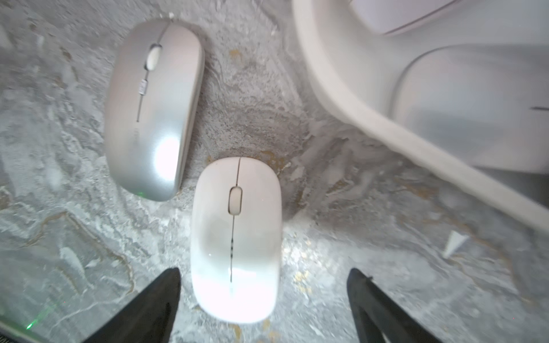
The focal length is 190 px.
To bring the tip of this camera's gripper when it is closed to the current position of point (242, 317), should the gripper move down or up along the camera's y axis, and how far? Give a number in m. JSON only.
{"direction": "down", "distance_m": 0.039}

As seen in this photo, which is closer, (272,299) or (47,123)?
(272,299)

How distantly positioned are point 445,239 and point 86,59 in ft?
0.924

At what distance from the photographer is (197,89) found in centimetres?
11.9

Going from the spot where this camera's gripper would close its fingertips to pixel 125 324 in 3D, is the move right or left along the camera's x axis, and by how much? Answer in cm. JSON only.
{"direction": "left", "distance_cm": 4.5}

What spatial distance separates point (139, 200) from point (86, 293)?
3.90 inches

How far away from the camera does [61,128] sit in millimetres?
152

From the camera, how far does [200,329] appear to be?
158 mm

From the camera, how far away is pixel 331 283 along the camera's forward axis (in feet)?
0.460

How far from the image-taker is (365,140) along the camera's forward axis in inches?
4.98

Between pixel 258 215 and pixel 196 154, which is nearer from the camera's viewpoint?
pixel 258 215

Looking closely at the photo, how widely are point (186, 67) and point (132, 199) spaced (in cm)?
10.5

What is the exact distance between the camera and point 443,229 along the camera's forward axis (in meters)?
0.127

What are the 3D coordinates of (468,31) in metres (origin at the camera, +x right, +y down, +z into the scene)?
(0.120, -0.075, 0.112)

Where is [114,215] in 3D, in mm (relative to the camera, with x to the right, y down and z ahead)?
(-120, 35, 155)

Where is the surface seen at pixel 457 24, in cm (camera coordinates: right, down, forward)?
(11.4, -7.9, 11.2)

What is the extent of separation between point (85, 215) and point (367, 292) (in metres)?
0.207

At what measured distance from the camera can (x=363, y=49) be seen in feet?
0.396

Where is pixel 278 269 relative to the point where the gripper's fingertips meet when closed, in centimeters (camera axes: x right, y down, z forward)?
(0.9, 0.7, 2.3)

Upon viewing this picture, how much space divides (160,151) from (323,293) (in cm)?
14.7

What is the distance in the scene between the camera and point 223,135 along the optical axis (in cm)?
13.7

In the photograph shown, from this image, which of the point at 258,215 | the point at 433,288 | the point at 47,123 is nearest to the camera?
the point at 258,215

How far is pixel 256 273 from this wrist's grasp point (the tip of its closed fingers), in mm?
20

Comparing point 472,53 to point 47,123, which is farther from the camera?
point 47,123

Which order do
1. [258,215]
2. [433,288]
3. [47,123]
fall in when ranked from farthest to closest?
[47,123] → [433,288] → [258,215]

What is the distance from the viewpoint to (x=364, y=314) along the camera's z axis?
0.269 feet

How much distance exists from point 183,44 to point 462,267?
222 millimetres
